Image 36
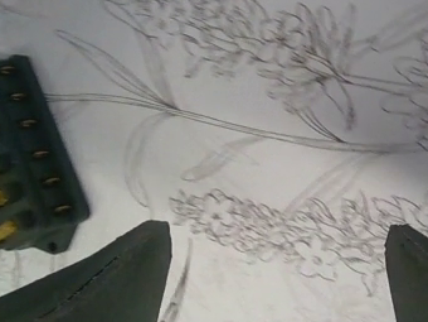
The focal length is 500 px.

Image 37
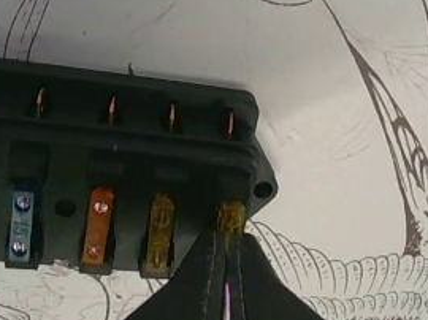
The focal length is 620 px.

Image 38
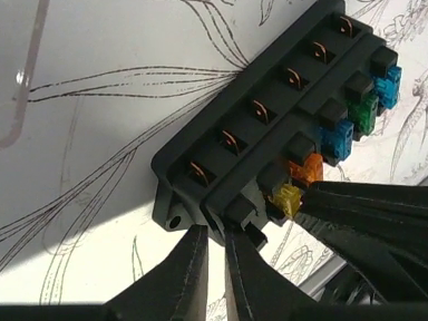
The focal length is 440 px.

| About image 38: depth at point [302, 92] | 6 inches. |
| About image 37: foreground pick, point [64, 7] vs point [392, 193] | Point [64, 7]. |
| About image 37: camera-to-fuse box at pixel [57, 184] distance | 6 inches. |
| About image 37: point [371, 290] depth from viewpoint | 8 inches. |
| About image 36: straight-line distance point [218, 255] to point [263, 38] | 4 inches. |
